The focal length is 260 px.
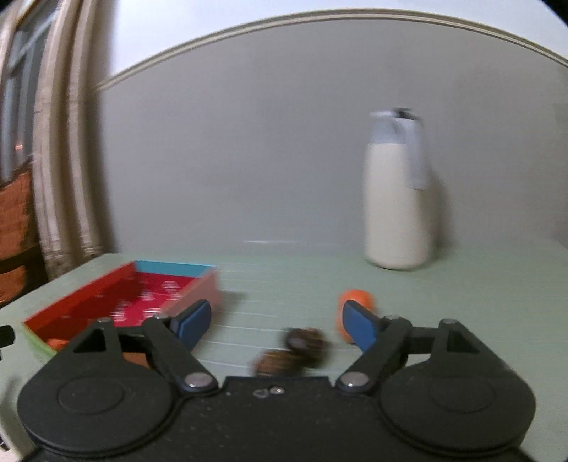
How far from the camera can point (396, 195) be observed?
394mm

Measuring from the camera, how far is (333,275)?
1.471 feet

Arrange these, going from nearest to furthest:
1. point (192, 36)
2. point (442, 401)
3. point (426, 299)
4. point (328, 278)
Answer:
point (442, 401), point (426, 299), point (328, 278), point (192, 36)

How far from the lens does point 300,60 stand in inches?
19.47

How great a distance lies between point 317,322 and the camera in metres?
0.32

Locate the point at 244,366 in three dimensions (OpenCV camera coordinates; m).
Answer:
(-0.034, 0.128, 0.250)

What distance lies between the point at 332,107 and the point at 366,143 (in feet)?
0.35

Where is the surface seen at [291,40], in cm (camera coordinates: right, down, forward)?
(3.3, -46.7, 48.4)

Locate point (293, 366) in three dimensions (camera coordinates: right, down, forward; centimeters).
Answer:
(1.4, 11.2, 21.9)

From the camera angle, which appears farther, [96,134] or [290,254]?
[96,134]

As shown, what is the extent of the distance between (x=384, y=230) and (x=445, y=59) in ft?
1.47

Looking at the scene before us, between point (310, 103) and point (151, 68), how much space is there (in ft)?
1.58

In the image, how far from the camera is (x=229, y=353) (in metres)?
0.27

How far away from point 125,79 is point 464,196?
984mm

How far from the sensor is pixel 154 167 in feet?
2.14

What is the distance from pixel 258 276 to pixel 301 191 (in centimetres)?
21.9

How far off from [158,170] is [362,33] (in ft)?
2.05

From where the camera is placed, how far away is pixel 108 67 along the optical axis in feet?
2.04

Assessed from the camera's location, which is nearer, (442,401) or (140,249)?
(442,401)

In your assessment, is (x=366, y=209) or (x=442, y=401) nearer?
(x=442, y=401)

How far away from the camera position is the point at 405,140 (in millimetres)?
337

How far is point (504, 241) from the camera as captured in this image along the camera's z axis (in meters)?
0.47

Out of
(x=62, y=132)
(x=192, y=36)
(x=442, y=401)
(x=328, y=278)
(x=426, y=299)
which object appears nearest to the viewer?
(x=442, y=401)
